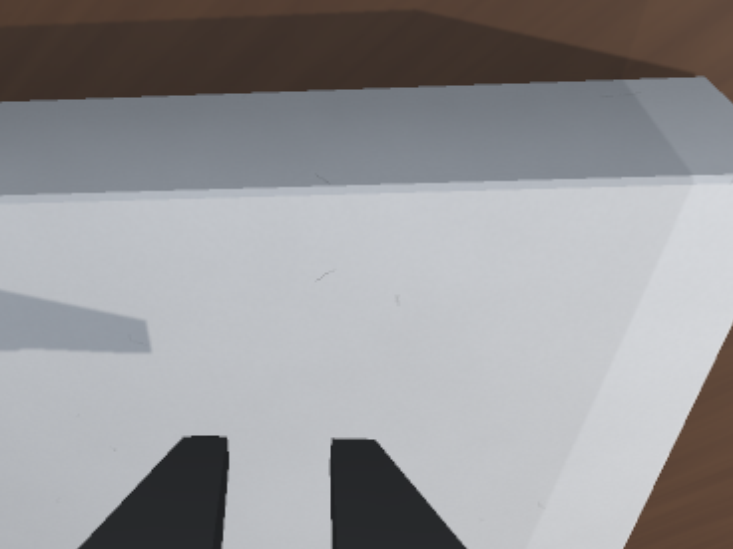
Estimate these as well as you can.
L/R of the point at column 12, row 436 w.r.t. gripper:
Left
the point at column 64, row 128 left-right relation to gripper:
Left
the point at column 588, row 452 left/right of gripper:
Right
